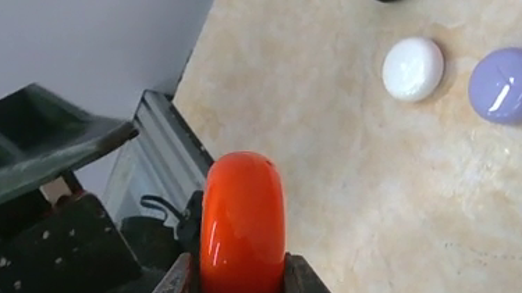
Q: Give your best guess for how wide the white disc is.
A. 69 millimetres
B. 45 millimetres
A: B
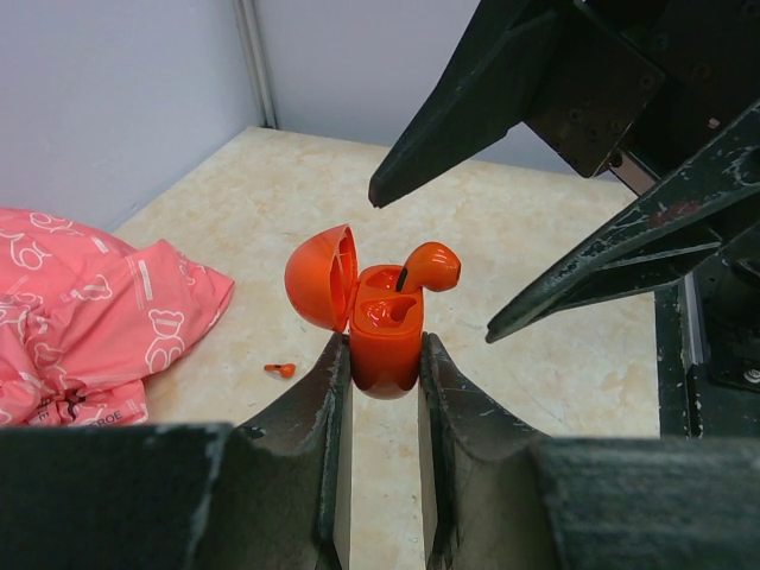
Q: Give your best guess for how wide the earbud located at x=434, y=266 is.
A: 17 millimetres
